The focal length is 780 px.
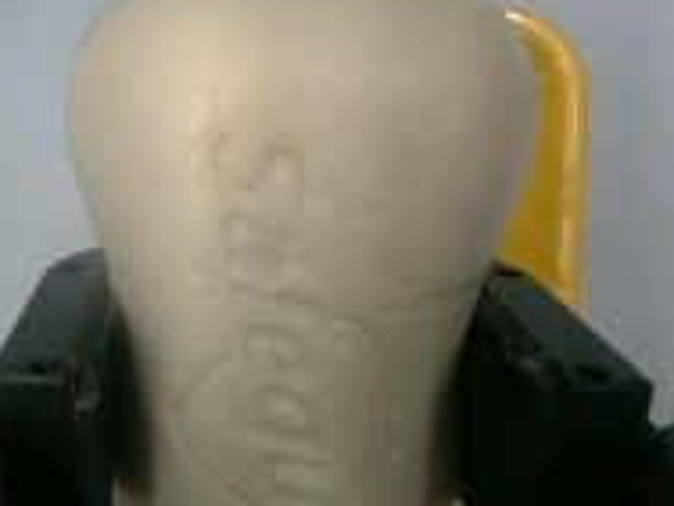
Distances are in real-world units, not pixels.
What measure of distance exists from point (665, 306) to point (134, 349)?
192 mm

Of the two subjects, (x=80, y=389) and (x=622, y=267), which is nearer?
(x=80, y=389)

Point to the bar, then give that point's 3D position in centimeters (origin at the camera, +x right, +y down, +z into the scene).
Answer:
(302,367), at (-0.3, 1.0, 6.7)

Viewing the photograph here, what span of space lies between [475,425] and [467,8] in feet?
0.131

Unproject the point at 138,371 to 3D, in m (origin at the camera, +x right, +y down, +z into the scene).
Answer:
(-0.019, 0.011, 0.070)

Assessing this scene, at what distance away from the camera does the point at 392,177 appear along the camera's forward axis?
6.6 centimetres

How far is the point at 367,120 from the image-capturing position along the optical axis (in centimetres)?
6.5

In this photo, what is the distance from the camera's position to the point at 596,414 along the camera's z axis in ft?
0.232

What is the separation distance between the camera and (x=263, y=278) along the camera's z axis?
6.5cm

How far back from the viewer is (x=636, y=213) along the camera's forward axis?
9.06 inches

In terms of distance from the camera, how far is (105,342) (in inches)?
2.81

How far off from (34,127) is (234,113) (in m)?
0.158

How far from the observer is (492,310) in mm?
84

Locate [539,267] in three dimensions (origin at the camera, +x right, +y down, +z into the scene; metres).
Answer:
(0.045, 0.003, 0.189)

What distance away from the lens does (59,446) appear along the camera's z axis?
6.2 cm

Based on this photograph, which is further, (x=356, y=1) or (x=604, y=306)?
(x=604, y=306)
